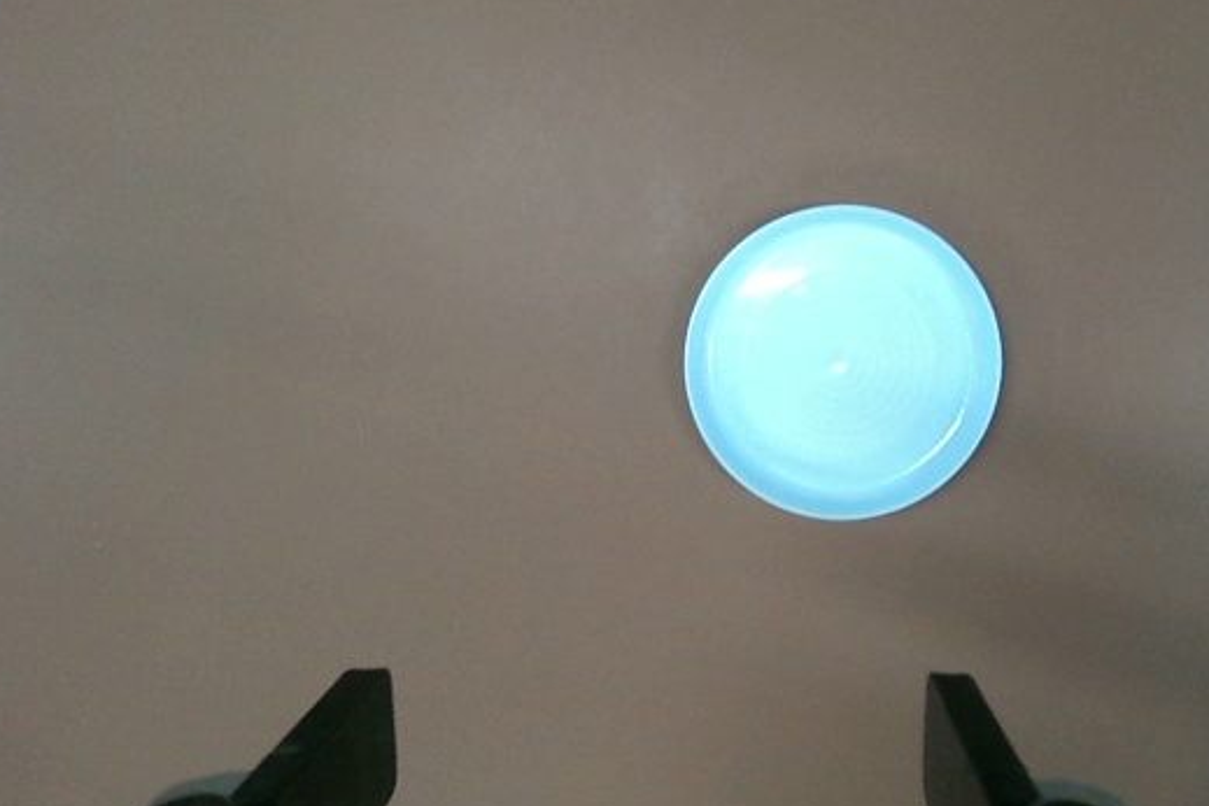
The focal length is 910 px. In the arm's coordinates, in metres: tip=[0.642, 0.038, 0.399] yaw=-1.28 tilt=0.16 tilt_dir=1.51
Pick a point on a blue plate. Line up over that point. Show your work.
Blue plate: at (844, 362)
Where the gripper would land: (796, 461)
Gap right in the image ≈ 0.030 m
Gap up in the image ≈ 0.061 m
Image right, in the arm's axes = (cos(yaw), sin(yaw)) = (cos(-1.28), sin(-1.28)) = (0.287, -0.958)
Image up, in the arm's axes = (-sin(yaw), cos(yaw)) = (0.958, 0.287)
Move = gap right * image right + gap up * image up = 0.030 * (0.287, -0.958) + 0.061 * (0.958, 0.287) = (0.067, -0.011) m
Target = tip + move = (0.642, 0.038) + (0.067, -0.011) = (0.709, 0.027) m
Distance to move = sqrt(0.067^2 + (-0.011)^2) = 0.068 m
Already lined up (within 0.02 m)? 0.068 >= 0.02, so no
